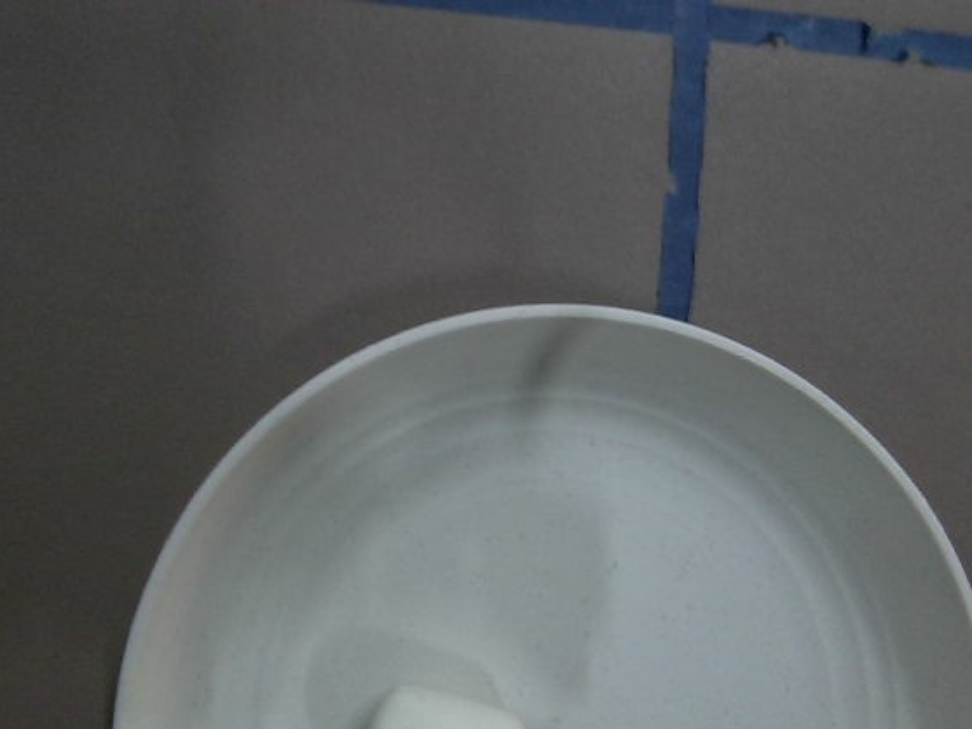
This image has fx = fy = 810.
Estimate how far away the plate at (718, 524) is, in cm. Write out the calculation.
True size ≈ 20.2 cm
Edge pixels: (154, 571), (962, 571)
Size in pixels = 962 − 154 = 808 px
Distance from the camera = focal length × true size / size in pixels = 810 × 20.2 / 808 = 20.2 cm
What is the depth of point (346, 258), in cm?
22.4
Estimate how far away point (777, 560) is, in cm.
22.0
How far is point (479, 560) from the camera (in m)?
0.217
